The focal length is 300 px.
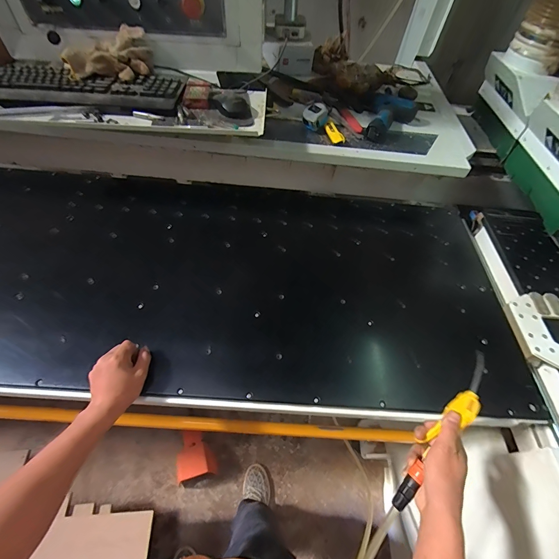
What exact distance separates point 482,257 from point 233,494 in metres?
1.31

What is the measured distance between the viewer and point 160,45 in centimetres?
66.2

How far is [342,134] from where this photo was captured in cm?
81.6

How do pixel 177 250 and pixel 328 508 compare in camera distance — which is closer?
pixel 177 250

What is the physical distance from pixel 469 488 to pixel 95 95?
3.983 ft

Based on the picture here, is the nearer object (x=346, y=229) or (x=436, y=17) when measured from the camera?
(x=346, y=229)

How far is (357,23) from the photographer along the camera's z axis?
189.0 cm

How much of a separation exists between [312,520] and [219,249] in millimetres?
1201

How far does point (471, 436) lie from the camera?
724 millimetres

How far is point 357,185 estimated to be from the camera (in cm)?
119.8

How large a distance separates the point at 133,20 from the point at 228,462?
5.041 feet

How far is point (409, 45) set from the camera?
1228 millimetres

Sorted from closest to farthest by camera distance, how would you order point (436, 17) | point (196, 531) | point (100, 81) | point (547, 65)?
1. point (100, 81)
2. point (547, 65)
3. point (436, 17)
4. point (196, 531)

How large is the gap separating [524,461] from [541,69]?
981 mm

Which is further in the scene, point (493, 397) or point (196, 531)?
point (196, 531)

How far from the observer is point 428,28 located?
1.08m

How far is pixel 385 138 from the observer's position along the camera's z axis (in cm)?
86.3

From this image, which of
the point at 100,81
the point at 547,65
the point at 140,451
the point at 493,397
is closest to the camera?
the point at 493,397

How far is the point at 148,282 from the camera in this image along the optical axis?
70.7cm

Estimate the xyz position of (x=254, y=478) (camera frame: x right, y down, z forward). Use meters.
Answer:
(-0.104, 0.838, 1.268)

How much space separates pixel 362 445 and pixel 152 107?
1.44 meters

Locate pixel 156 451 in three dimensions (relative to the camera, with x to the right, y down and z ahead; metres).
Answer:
(-0.543, 0.761, 1.333)

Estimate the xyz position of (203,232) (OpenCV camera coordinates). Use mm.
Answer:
(-198, -124, 786)
